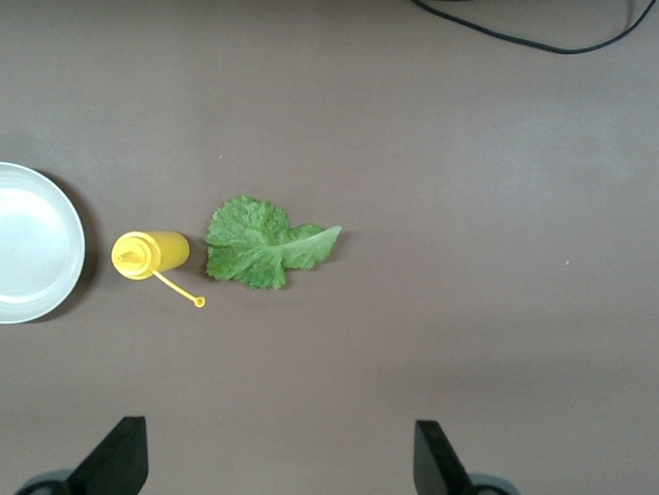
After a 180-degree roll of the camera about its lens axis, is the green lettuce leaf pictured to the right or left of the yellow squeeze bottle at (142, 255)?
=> Left.
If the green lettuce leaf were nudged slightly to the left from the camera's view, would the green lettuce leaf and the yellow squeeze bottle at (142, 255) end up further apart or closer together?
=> Closer together.
